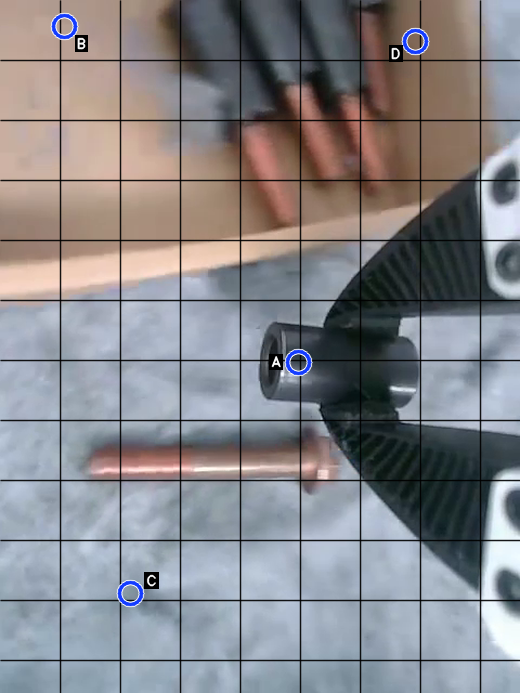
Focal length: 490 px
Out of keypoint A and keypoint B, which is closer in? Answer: keypoint A
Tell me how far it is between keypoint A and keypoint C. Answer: 0.088 m
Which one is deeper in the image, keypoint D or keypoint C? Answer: keypoint D
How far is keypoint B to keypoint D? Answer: 0.111 m
